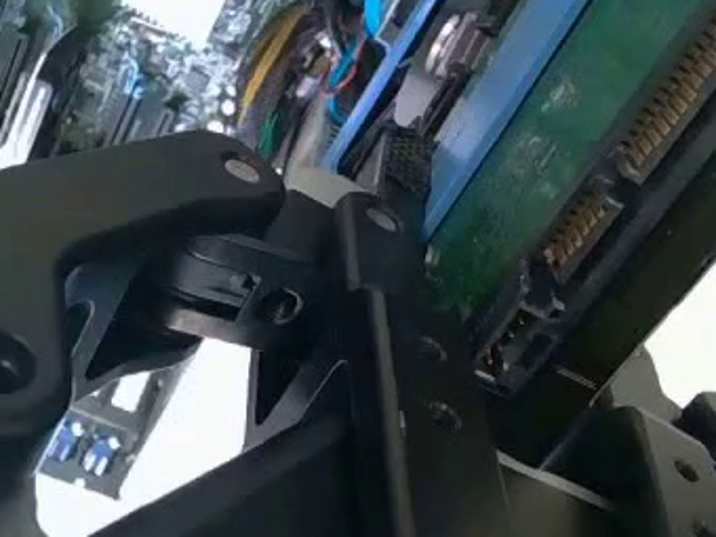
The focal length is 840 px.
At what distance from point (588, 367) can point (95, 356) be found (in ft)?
0.199

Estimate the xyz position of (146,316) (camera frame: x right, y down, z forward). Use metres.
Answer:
(-0.026, 0.006, 0.104)

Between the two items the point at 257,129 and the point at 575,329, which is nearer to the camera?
the point at 575,329

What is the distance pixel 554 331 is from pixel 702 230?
0.074ft

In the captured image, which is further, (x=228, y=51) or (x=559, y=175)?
(x=228, y=51)

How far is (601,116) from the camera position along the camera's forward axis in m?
0.103

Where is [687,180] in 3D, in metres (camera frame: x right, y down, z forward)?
(0.039, -0.010, 0.094)

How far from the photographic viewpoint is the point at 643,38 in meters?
0.100

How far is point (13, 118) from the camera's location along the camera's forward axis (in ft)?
1.302

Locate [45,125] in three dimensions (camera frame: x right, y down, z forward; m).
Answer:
(-0.154, -0.071, 0.424)

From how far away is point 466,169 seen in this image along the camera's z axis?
0.421ft

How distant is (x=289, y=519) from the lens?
7.3 centimetres

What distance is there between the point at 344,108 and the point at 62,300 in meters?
0.297

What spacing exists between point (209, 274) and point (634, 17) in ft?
0.207

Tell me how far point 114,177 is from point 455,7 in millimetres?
90

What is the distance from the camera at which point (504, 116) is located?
0.125 m

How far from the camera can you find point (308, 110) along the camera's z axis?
405 millimetres

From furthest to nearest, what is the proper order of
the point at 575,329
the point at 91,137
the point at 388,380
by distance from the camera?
the point at 91,137 > the point at 575,329 > the point at 388,380

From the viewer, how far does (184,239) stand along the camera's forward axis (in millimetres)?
100

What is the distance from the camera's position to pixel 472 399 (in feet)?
0.283

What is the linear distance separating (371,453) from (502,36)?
0.085 metres

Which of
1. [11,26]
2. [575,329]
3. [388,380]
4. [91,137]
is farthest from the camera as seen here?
[91,137]

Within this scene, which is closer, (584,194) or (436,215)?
(584,194)
